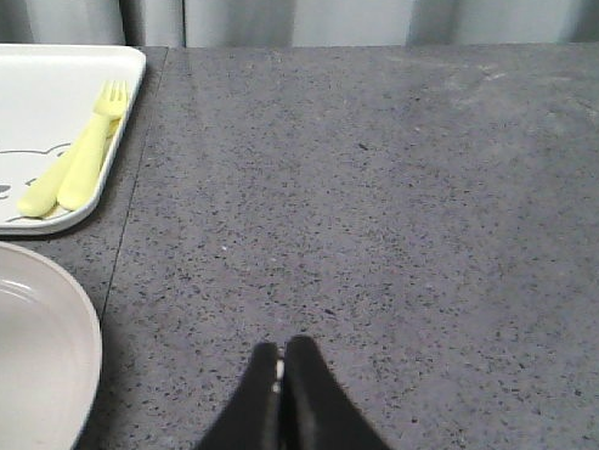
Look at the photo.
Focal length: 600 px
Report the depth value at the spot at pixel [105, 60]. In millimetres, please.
About 560 mm
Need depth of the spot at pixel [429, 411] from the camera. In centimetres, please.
About 28.8 cm
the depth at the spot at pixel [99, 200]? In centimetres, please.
About 40.4 cm
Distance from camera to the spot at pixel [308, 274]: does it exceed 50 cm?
No
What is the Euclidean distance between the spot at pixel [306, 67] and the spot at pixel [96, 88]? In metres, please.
About 0.196 m
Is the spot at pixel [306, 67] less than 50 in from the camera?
Yes
